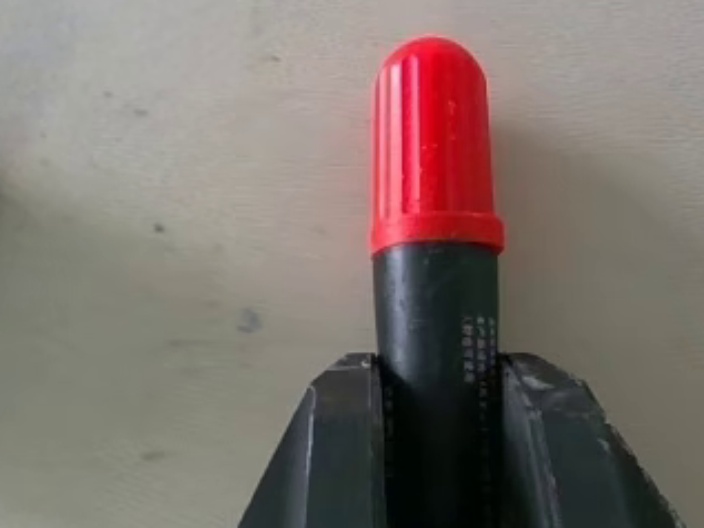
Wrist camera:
Q1. For the spot at (36, 167) and the black-bodied red-capped marker at (434, 336), how much farther from the camera is the first in m? Return JSON.
A1. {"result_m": 0.033}

Q2. Could you work out the distance between the black-bodied red-capped marker at (434, 336) and the spot at (669, 378) in m? Return JSON.
A2. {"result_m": 0.038}

Q3. What's the camera depth reading for the spot at (605, 105) in m? Return JSON.
A3. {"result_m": 0.139}

Q4. Compute the norm of the vector from the spot at (605, 105) to the spot at (36, 167). (Unit: m) Return JSON.
A4. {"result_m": 0.092}

Q5. From where this photo was taken, how far away is the spot at (165, 513) in m? Return JSON.
A5. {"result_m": 0.128}

Q6. Camera-to-spot at (147, 524) range in m? Return JSON.
A6. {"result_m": 0.128}

Q7. Quick check: how far is the spot at (132, 333) from the spot at (165, 513) in m? Return JSON.
A7. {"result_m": 0.028}

